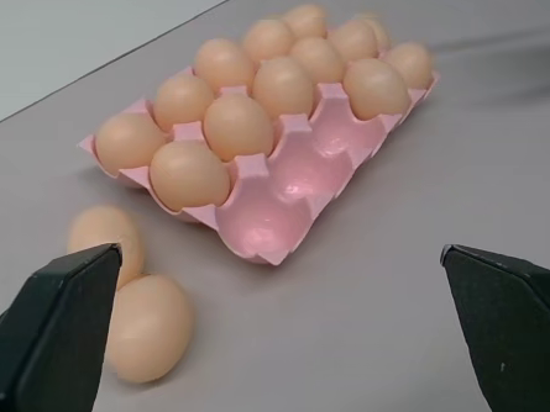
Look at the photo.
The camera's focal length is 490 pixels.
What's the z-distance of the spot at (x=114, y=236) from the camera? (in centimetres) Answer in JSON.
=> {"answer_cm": 21.5}
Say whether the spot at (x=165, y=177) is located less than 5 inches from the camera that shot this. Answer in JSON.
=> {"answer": false}
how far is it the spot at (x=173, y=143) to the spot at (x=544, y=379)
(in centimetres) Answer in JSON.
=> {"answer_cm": 20.4}
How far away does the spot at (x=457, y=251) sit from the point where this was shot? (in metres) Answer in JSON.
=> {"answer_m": 0.104}
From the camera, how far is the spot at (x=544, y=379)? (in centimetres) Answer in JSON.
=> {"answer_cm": 7.3}
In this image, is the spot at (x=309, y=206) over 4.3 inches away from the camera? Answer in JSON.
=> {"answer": true}
